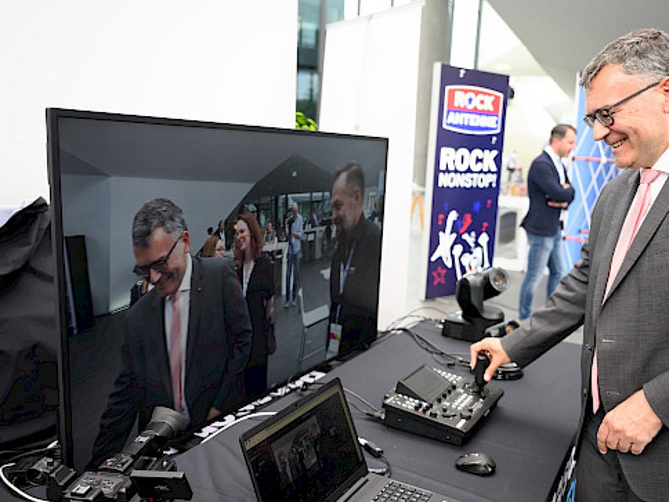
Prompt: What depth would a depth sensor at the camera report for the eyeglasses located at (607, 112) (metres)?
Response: Depth: 1.51 m.

